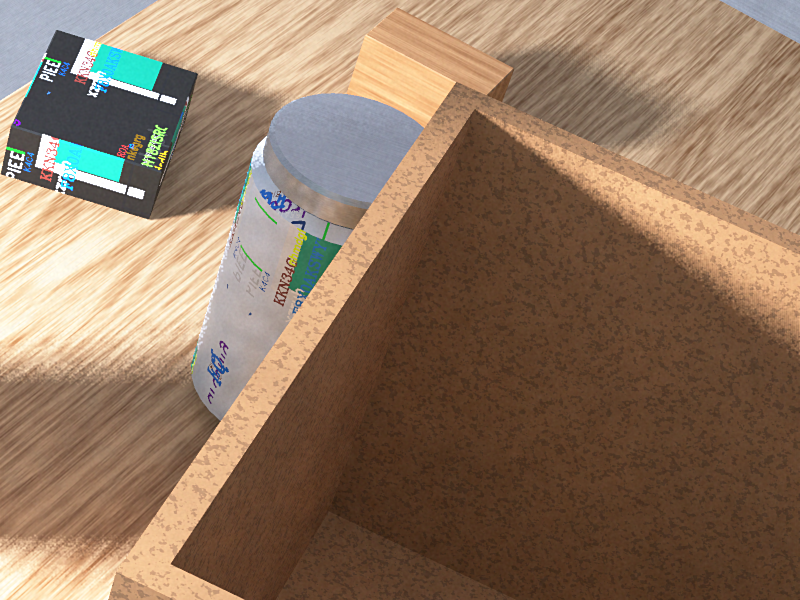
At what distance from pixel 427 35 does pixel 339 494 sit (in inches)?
12.46

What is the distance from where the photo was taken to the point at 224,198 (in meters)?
1.191

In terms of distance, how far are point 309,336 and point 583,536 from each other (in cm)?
25.5

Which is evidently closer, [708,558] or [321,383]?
[321,383]

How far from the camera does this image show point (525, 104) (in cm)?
132.6

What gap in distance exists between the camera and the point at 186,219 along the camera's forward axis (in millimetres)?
1170

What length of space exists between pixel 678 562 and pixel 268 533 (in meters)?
0.198

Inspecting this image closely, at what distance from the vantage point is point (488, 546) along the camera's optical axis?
1021 mm

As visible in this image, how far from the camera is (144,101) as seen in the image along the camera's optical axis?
118.1cm

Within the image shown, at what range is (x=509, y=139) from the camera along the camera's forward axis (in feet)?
2.987

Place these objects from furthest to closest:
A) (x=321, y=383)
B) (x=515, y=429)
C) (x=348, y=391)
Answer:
(x=515, y=429)
(x=348, y=391)
(x=321, y=383)

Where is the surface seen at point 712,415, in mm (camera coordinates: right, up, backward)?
(121, -45, -946)

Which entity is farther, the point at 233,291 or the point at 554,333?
the point at 233,291

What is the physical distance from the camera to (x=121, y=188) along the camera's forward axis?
1.152m

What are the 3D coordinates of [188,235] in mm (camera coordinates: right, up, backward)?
(-100, 31, -1162)

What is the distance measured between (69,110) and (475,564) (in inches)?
12.00

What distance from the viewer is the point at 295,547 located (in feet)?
3.214

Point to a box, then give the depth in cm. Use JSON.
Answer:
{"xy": [99, 124], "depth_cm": 115.8}
